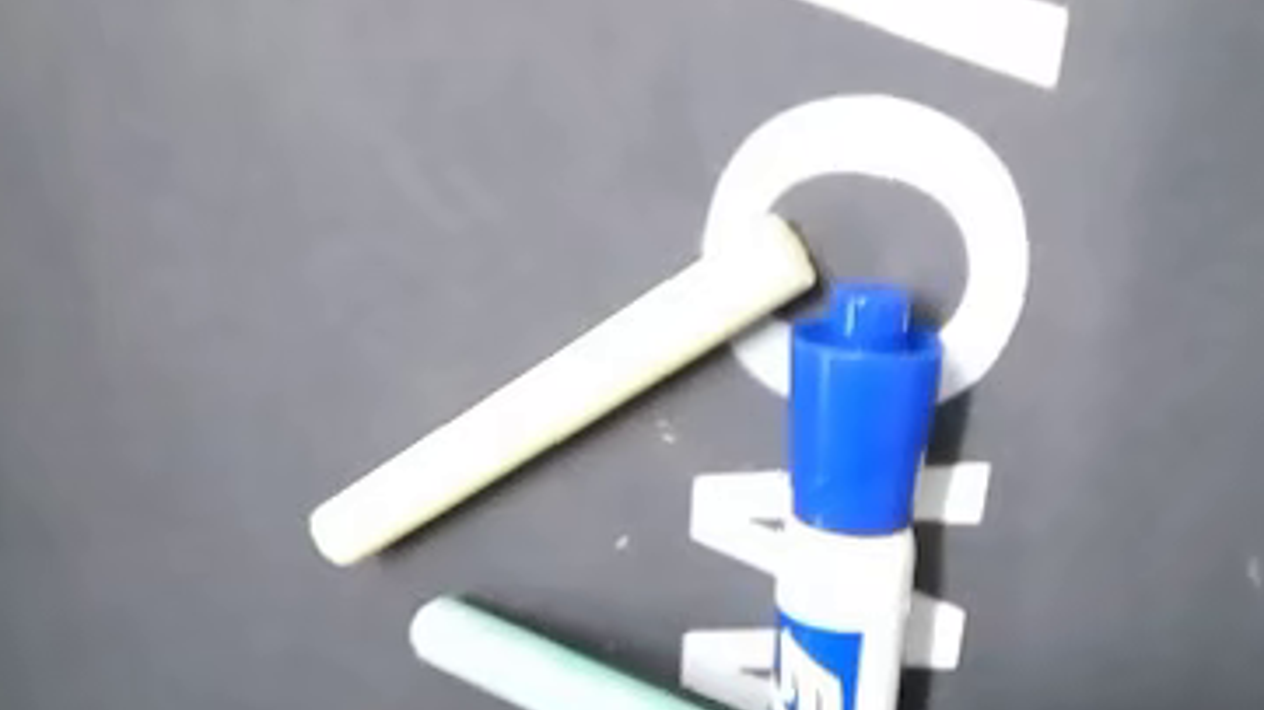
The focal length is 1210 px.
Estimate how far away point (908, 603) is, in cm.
15.3
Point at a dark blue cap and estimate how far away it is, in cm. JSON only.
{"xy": [863, 365], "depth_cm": 13.4}
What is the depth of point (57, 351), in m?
0.181
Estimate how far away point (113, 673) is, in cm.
20.2
